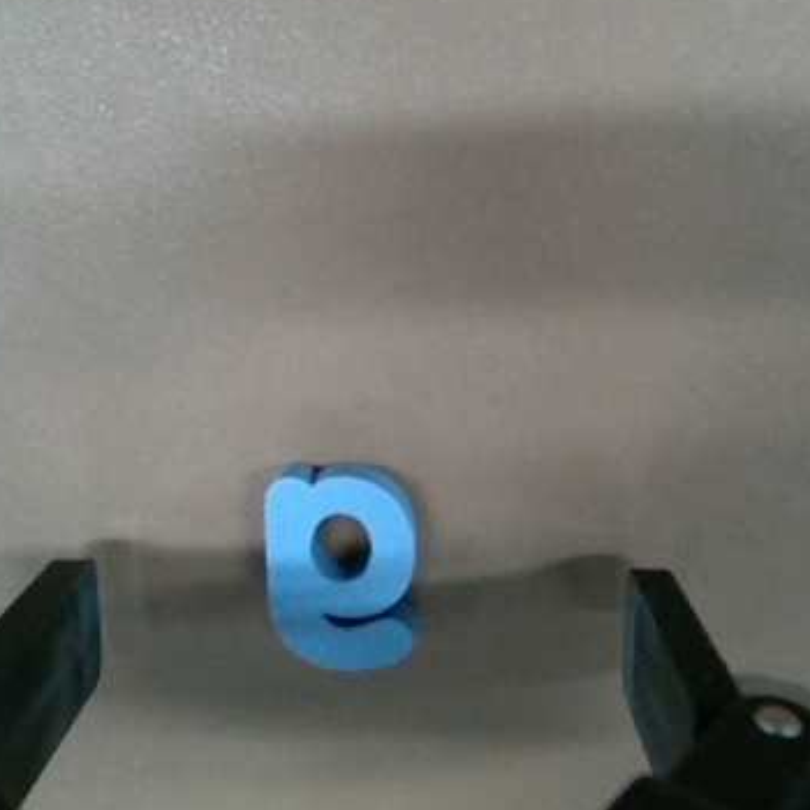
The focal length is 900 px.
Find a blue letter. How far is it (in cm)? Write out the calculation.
Position in the image: (343, 614)
Edges: (340, 466), (340, 669)
Apparent size = 669 − 466 = 203 px
Actual size ≈ 3.4 cm
Depth = focal length × actual size / apparent size = 900 × 3.4 / 203 = 15.1 cm
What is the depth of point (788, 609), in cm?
15.0
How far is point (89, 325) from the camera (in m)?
0.145
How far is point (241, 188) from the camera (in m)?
0.142
